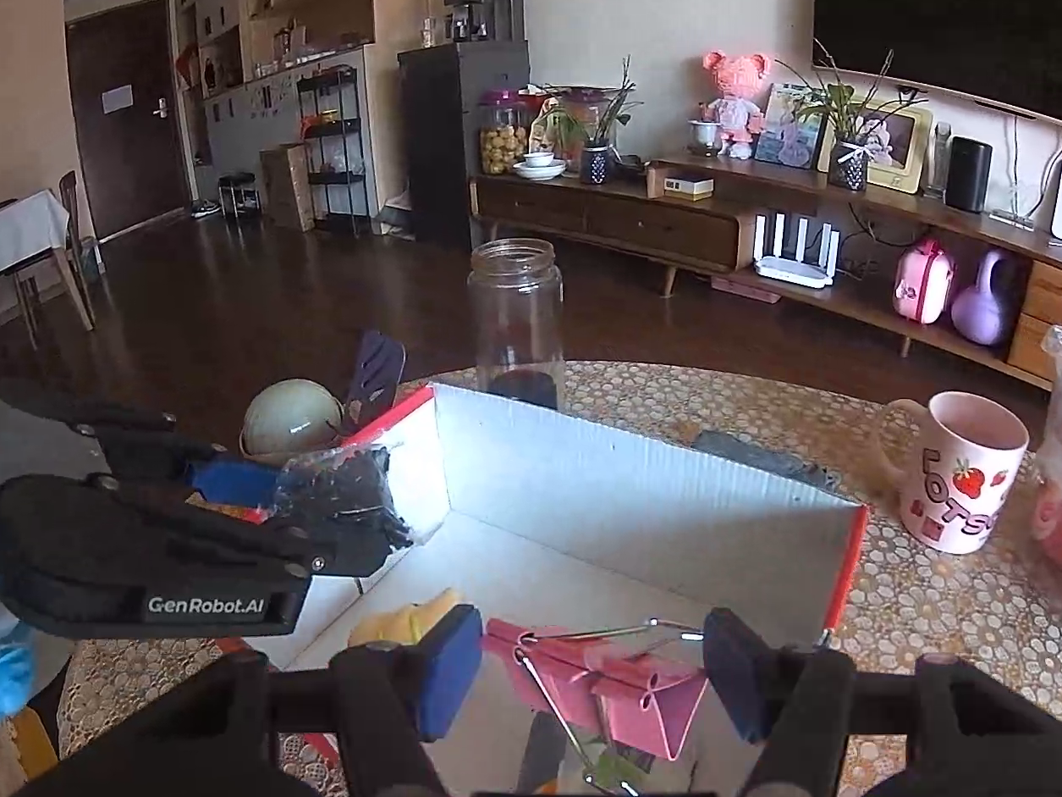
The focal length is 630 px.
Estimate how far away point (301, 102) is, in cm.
257.8
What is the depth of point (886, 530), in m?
0.427
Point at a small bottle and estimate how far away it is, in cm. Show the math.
Location: (513, 281)
Opposite edges: (475, 325), (559, 323)
Size in pixels = √((559 − 475)² + (325 − 323)²) = 84 px
Physical size ≈ 5.7 cm
Distance from the camera = focal length × physical size ÷ size in pixels = 630 × 5.7 ÷ 84 = 42.8 cm
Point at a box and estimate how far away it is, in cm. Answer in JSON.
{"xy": [287, 163], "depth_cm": 275.4}
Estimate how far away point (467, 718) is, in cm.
31.2
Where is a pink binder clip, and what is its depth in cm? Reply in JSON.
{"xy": [640, 701], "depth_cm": 12.8}
